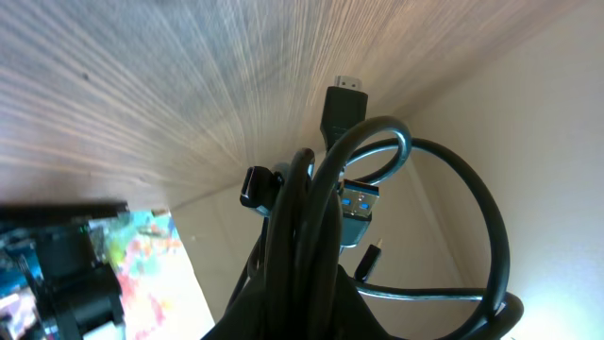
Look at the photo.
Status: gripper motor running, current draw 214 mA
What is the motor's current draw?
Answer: 214 mA
I'm trying to tell which is farther from the camera, the point at 430,83 or the point at 48,106.
Answer: The more distant is the point at 430,83.
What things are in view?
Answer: Black cables with plugs, a wooden surface, a colourful patterned item, dark equipment
What's the extra depth of the point at 170,245 beyond the HDMI plug @ 344,99?
Answer: I'd say 203.3 cm.
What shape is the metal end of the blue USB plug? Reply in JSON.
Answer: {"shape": "rectangular"}
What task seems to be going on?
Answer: A bunch of black cables seems to be being picked up or handled.
Which is closer to the camera if you compare the point at 131,28 and the point at 41,225?
Answer: The closer one is the point at 131,28.
